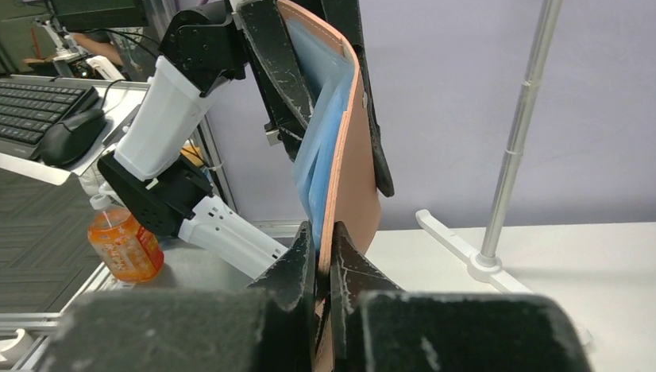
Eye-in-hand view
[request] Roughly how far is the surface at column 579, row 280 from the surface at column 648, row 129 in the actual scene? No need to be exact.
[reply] The distance separating the surface at column 579, row 280 and the surface at column 648, row 129 is roughly 307 millimetres.
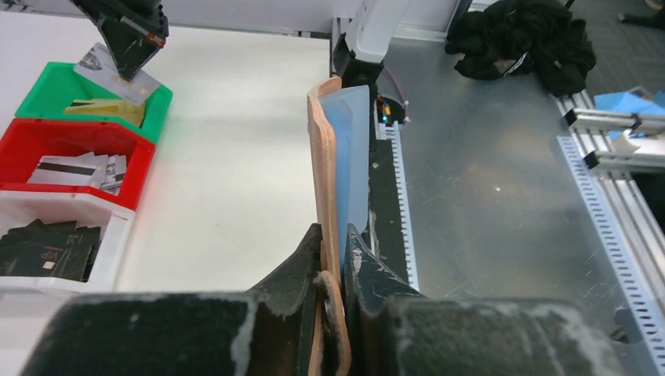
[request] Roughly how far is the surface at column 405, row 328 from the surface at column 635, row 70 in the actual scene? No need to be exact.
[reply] The distance separating the surface at column 405, row 328 and the surface at column 635, row 70 is roughly 3131 millimetres.
